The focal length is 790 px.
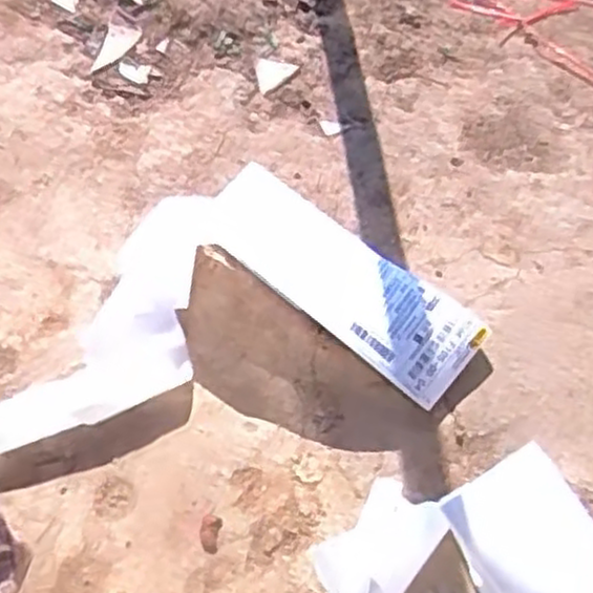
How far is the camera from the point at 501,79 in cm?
72.8

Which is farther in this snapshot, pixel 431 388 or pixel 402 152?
pixel 402 152

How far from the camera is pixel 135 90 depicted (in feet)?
2.55

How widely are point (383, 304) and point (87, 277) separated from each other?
0.25 m

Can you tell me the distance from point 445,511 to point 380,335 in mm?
128

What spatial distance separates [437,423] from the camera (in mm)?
566

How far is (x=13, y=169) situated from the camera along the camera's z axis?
711 millimetres

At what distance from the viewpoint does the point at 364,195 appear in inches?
26.32

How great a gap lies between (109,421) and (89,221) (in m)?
0.19

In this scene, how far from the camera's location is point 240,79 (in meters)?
0.76

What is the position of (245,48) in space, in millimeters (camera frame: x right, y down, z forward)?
(-50, -247, 790)

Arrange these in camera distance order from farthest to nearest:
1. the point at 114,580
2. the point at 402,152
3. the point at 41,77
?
the point at 41,77 > the point at 402,152 > the point at 114,580

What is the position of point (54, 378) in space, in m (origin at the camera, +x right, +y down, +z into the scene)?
(-0.186, 0.063, 0.618)

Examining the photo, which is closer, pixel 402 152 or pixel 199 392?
pixel 199 392

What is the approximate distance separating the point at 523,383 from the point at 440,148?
0.744 feet

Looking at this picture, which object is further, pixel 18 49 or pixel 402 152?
pixel 18 49

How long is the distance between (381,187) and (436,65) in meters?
0.16

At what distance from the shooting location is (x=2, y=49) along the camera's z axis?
0.80 meters

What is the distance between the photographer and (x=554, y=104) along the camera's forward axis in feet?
2.30

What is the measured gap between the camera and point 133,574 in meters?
0.55

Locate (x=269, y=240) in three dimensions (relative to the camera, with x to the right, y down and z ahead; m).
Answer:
(-0.021, -0.046, 0.649)

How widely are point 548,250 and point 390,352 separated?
0.553 ft

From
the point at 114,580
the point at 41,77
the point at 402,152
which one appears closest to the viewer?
the point at 114,580
